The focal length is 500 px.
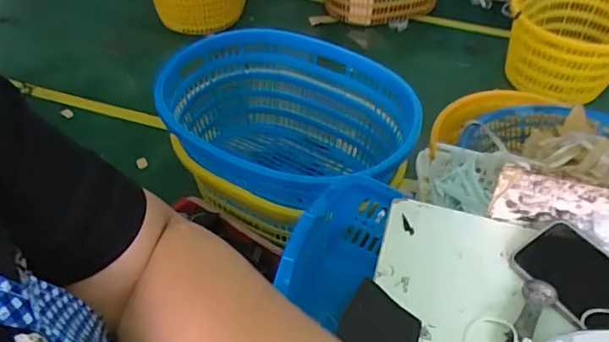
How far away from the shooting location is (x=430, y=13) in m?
2.228

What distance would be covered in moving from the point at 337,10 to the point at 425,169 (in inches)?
63.07

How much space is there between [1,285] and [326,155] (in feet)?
4.364

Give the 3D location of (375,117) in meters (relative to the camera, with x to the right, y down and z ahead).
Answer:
(0.195, -0.148, 1.395)

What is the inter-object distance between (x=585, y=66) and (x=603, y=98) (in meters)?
0.543

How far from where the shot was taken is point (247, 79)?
4.912 ft

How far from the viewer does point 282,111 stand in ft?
5.035

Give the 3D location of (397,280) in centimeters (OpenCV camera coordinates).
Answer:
(9.1, 10.7, 49.4)

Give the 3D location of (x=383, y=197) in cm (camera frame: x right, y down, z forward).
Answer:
(14.2, 4.8, 90.7)

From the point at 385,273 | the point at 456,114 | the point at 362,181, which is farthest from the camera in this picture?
the point at 456,114

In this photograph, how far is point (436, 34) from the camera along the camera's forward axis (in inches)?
85.42

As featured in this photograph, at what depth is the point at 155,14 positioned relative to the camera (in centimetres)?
215.9

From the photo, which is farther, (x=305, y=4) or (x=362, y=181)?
(x=305, y=4)

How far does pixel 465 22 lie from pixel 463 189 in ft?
5.731

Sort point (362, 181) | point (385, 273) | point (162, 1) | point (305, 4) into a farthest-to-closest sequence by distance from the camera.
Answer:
1. point (305, 4)
2. point (162, 1)
3. point (362, 181)
4. point (385, 273)

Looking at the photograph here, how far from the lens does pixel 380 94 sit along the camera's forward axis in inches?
53.35

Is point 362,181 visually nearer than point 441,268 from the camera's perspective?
No

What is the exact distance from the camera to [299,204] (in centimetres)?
108.8

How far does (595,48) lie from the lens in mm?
1583

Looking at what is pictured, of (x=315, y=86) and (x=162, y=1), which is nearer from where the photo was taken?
(x=315, y=86)

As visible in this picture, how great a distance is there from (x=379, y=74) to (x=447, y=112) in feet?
0.701

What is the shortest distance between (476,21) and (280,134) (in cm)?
130.6

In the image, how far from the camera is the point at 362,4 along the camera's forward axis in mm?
2156
